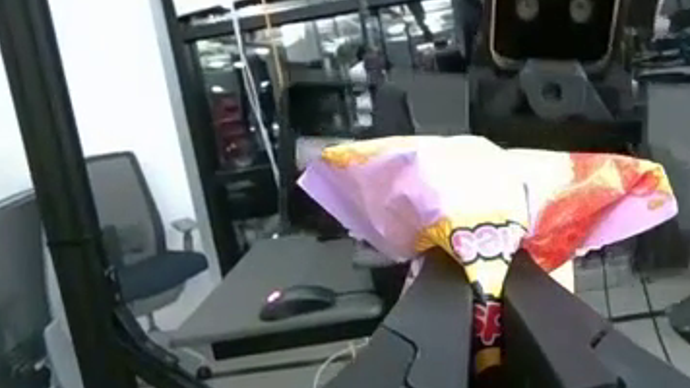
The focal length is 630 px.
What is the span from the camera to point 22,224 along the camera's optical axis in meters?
1.790

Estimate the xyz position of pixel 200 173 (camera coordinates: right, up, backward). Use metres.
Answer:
(-0.815, 0.122, -3.754)

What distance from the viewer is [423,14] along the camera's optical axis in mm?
3496

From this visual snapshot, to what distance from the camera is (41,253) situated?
6.254ft

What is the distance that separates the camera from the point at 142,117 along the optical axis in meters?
3.597

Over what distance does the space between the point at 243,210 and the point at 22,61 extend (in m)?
3.319

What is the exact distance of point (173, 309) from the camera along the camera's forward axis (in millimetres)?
3273

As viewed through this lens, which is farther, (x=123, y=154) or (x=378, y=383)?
(x=123, y=154)

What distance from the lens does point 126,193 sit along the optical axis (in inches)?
137.07

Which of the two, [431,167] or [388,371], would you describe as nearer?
[388,371]

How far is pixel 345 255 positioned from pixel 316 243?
18.0 cm

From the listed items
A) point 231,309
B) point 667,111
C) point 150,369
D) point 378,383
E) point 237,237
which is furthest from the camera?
point 237,237

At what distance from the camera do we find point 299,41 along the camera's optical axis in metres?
3.611

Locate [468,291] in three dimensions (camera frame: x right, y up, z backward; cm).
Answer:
(1.7, -1.3, -8.5)

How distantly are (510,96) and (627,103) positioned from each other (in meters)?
0.039

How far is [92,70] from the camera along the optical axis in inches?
136.70

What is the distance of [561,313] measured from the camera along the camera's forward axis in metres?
0.076

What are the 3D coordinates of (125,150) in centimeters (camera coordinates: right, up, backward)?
(-117.3, 24.1, -356.6)

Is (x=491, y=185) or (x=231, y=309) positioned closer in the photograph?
(x=491, y=185)

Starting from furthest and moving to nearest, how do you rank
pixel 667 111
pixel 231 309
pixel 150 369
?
pixel 231 309, pixel 150 369, pixel 667 111

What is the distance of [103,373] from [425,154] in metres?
0.578

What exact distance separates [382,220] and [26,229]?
6.277 ft

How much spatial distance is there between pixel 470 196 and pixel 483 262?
12mm
